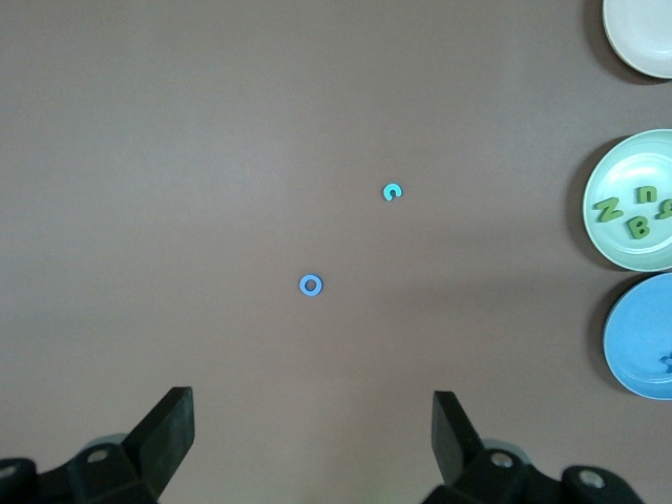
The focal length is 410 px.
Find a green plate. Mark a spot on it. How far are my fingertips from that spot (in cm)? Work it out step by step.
Where the fingertips would meet: pixel (313, 410), depth ≈ 16.4 cm
Green plate: pixel (628, 189), depth ≈ 58.3 cm
Forward = object depth - fingertip depth = 58.3 - 16.4 = 41.9 cm
Right of the fingertips ≈ 42.8 cm
Down from the fingertips ≈ -15.9 cm
Straight-line distance = sqrt(forward^2 + right^2 + down^2) = sqrt(41.9^2 + 42.8^2 + (-15.9)^2) = 62.0 cm
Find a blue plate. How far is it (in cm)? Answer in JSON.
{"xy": [637, 330], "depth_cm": 61.2}
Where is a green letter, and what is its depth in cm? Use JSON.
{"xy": [607, 207], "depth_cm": 58.5}
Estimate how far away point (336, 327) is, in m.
0.628
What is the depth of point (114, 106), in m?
0.586
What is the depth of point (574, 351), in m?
0.626
